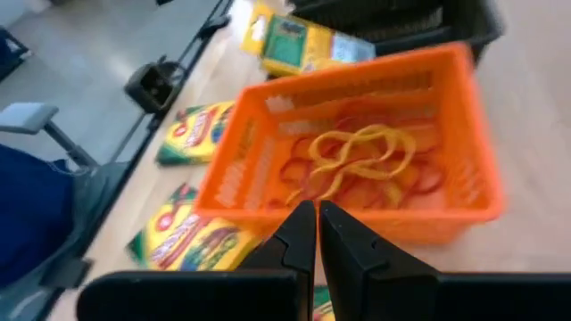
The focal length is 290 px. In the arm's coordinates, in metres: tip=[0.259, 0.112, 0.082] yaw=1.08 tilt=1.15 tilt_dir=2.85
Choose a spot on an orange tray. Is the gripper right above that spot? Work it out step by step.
Orange tray: at (413, 85)
Going straight down, the gripper lands at: (363, 283)
Error right in the picture ~ 0.064 m
Error up in the picture ~ 0.112 m
Picture right, in the arm's axes = (cos(yaw), sin(yaw)) = (cos(1.08), sin(1.08)) = (0.471, 0.882)
Picture up, in the arm's axes = (-sin(yaw), cos(yaw)) = (-0.882, 0.471)
Move = error right * picture right + error up * picture up = 0.064 * (0.471, 0.882) + 0.112 * (-0.882, 0.471) = (-0.069, 0.109) m
New position = tip + move = (0.259, 0.112) + (-0.069, 0.109) = (0.190, 0.221) m
Distance to move = sqrt((-0.069)**2 + 0.109**2) = 0.129 m
Lined up (within 0.02 m)? 0.129 >= 0.02, so no
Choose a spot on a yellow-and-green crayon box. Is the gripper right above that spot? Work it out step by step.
Yellow-and-green crayon box: at (298, 47)
Going straight down, the gripper lands at: (363, 283)
Error right in the picture ~ -0.013 m
Error up in the picture ~ 0.205 m
Picture right, in the arm's axes = (cos(yaw), sin(yaw)) = (cos(1.08), sin(1.08)) = (0.471, 0.882)
Picture up, in the arm's axes = (-sin(yaw), cos(yaw)) = (-0.882, 0.471)
Move = error right * picture right + error up * picture up = -0.013 * (0.471, 0.882) + 0.205 * (-0.882, 0.471) = (-0.187, 0.085) m
New position = tip + move = (0.259, 0.112) + (-0.187, 0.085) = (0.072, 0.197) m
Distance to move = sqrt((-0.187)**2 + 0.085**2) = 0.205 m
Lined up (within 0.02 m)? 0.205 >= 0.02, so no
